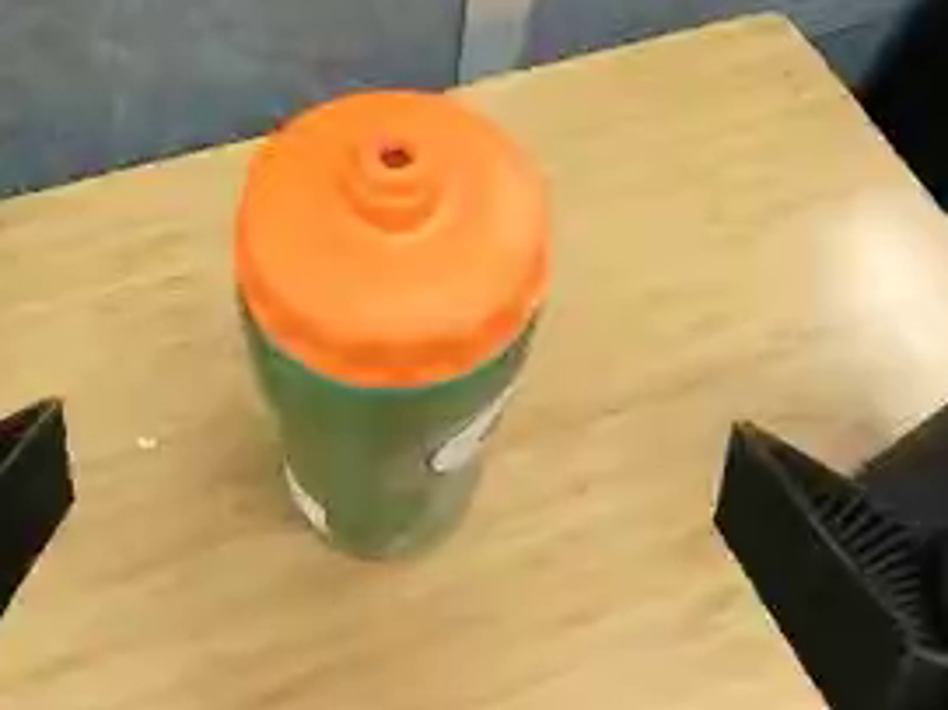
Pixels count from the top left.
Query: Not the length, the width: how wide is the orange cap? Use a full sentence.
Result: Edge to edge, the orange cap spans 7 cm.
